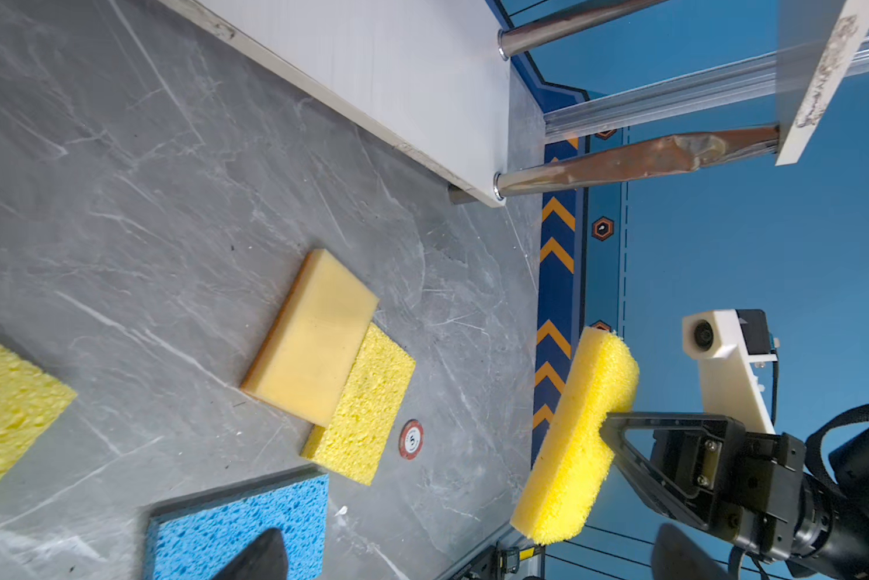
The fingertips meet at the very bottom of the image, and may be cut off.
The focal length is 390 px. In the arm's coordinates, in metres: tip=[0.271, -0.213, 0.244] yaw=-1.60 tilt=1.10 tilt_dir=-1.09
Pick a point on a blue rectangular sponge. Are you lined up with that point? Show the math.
Blue rectangular sponge: pixel (199, 531)
Where the gripper would land if lowered vertically: (87, 425)
Offset right in the picture ≈ 0.047 m
Offset up in the picture ≈ -0.070 m
Picture right, in the arm's axes = (cos(yaw), sin(yaw)) = (cos(-1.60), sin(-1.60)) = (-0.029, -1.000)
Picture up, in the arm's axes = (-sin(yaw), cos(yaw)) = (1.000, -0.029)
Move = offset right * picture right + offset up * picture up = 0.047 * (-0.029, -1.000) + (-0.070) * (1.000, -0.029) = (-0.071, -0.045) m
Target = tip + move = (0.271, -0.213) + (-0.071, -0.045) = (0.200, -0.258) m
Length of the move = sqrt((-0.071)^2 + (-0.045)^2) = 0.084 m
Lined up (within 0.02 m)? 0.084 >= 0.02, so no
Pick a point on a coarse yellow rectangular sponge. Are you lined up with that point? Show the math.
Coarse yellow rectangular sponge: pixel (343, 446)
Where the gripper would land if lowered vertically: (87, 425)
Offset right in the picture ≈ 0.159 m
Offset up in the picture ≈ -0.049 m
Picture right, in the arm's axes = (cos(yaw), sin(yaw)) = (cos(-1.60), sin(-1.60)) = (-0.029, -1.000)
Picture up, in the arm's axes = (-sin(yaw), cos(yaw)) = (1.000, -0.029)
Move = offset right * picture right + offset up * picture up = 0.159 * (-0.029, -1.000) + (-0.049) * (1.000, -0.029) = (-0.054, -0.158) m
Target = tip + move = (0.271, -0.213) + (-0.054, -0.158) = (0.217, -0.371) m
Length of the move = sqrt((-0.054)^2 + (-0.158)^2) = 0.167 m
Lined up (within 0.02 m)? 0.167 >= 0.02, so no
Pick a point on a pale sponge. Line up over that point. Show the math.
Pale sponge: pixel (600, 390)
Where the gripper would land if lowered vertically: (87, 425)
Offset right in the picture ≈ 0.148 m
Offset up in the picture ≈ 0.014 m
Picture right, in the arm's axes = (cos(yaw), sin(yaw)) = (cos(-1.60), sin(-1.60)) = (-0.029, -1.000)
Picture up, in the arm's axes = (-sin(yaw), cos(yaw)) = (1.000, -0.029)
Move = offset right * picture right + offset up * picture up = 0.148 * (-0.029, -1.000) + 0.014 * (1.000, -0.029) = (0.010, -0.148) m
Target = tip + move = (0.271, -0.213) + (0.010, -0.148) = (0.281, -0.361) m
Length of the move = sqrt(0.010^2 + (-0.148)^2) = 0.148 m
Lined up already (within 0.02 m)? 0.148 >= 0.02, so no
